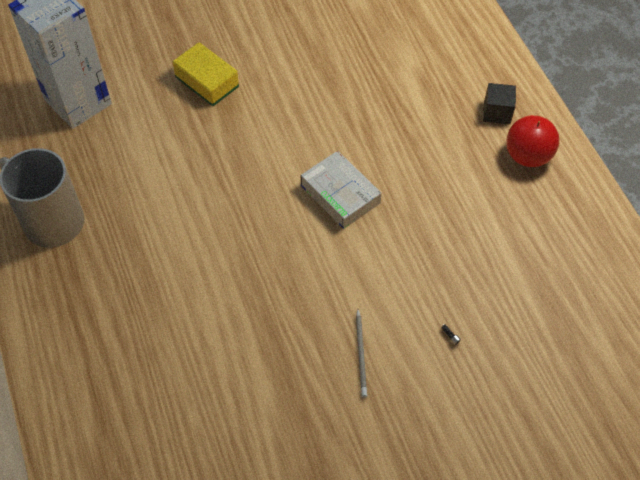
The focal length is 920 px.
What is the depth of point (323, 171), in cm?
128.9
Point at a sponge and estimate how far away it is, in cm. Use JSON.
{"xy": [206, 74], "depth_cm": 136.9}
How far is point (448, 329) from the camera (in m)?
1.18
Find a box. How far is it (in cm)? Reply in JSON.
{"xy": [62, 57], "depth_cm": 124.8}
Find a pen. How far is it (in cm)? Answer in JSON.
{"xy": [361, 355], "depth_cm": 116.6}
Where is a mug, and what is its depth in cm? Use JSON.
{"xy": [49, 211], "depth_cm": 118.6}
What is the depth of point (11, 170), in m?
1.20
